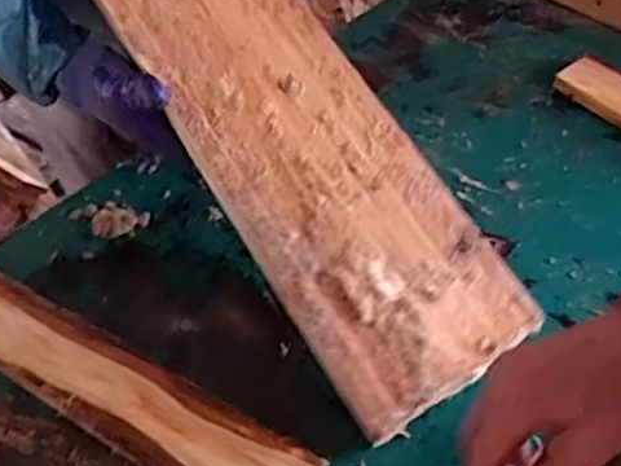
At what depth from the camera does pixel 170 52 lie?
2.093ft

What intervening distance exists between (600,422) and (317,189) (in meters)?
0.286

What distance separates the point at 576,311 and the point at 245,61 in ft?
1.192

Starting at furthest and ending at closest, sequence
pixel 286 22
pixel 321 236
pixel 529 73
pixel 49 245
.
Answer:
pixel 529 73, pixel 49 245, pixel 286 22, pixel 321 236

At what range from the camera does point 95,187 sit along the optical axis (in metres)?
0.811

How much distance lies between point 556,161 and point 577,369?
1.446 ft

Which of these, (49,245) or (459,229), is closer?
(459,229)

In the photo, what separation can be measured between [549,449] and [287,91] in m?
0.361

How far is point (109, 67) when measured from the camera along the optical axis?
0.672 m

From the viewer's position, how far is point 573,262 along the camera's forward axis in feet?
2.306

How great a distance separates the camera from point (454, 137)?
830mm

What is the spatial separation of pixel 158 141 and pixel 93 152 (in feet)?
1.035

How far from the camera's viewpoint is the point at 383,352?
21.78 inches

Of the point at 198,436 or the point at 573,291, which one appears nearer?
the point at 198,436

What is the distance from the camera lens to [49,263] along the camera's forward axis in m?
0.749

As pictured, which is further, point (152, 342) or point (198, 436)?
point (152, 342)

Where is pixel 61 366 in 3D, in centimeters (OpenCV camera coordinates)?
(-20.9, 11.2, 63.7)

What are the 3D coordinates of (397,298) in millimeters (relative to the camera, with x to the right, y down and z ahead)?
(65, 49, 566)

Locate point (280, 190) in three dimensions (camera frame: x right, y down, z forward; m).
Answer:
(-0.024, -0.034, 0.598)

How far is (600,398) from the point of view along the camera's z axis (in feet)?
1.281

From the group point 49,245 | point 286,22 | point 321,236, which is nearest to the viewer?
point 321,236

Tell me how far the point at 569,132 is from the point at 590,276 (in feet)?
0.651

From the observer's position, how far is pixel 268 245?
0.583 meters
